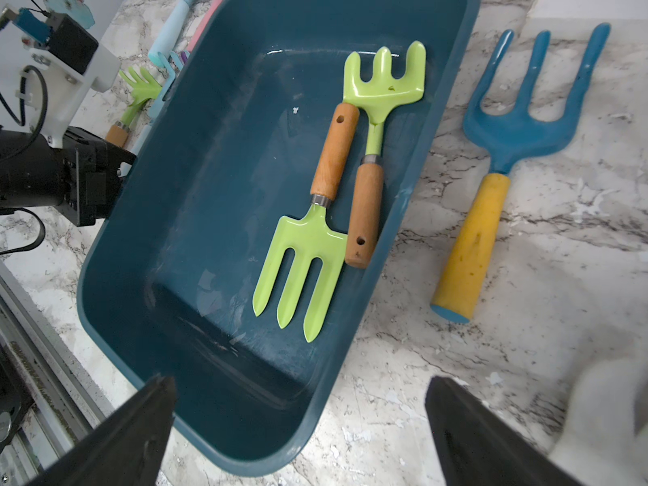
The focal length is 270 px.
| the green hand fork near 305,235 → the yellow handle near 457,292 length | 11.5 cm |
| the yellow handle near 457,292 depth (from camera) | 17.7 cm |
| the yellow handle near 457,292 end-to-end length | 10.2 cm |
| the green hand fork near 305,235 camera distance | 22.9 cm |
